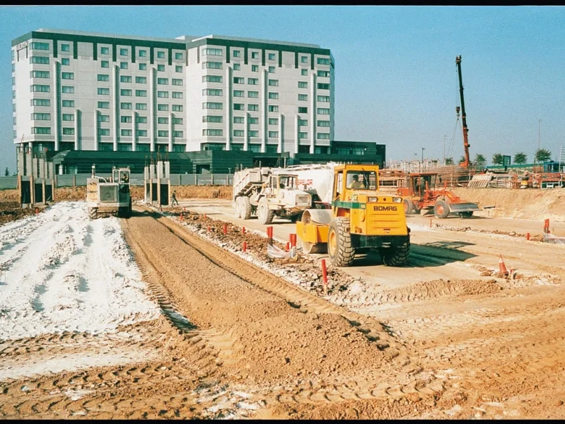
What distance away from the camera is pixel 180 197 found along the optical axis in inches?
2235

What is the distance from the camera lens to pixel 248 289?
11.1 metres

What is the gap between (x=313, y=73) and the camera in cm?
7555

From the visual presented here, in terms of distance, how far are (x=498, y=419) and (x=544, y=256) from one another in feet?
39.6

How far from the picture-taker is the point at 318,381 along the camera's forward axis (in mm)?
6258

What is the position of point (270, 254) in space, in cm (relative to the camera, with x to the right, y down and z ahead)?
(-34, 123, 1569)

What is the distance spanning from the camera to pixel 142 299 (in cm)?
1025

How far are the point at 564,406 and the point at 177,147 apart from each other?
7081 cm

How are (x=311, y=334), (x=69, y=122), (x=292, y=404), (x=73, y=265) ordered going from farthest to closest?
(x=69, y=122)
(x=73, y=265)
(x=311, y=334)
(x=292, y=404)

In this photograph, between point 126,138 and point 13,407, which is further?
point 126,138

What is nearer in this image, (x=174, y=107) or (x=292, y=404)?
(x=292, y=404)

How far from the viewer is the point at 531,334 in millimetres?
8003

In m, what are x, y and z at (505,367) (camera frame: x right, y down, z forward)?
(2.79, 1.94, 6.69)

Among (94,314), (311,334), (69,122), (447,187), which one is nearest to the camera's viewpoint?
(311,334)

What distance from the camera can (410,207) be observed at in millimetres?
31369

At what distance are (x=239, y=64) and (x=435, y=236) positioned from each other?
184 ft

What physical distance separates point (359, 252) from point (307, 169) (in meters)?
9.99

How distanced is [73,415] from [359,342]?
3.62 metres

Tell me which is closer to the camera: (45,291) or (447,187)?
(45,291)

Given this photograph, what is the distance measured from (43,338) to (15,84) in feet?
227

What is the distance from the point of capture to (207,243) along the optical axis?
1949 centimetres

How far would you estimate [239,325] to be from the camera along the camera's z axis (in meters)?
8.17

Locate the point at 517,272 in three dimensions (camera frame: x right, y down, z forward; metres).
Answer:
(5.93, 1.51, 13.51)
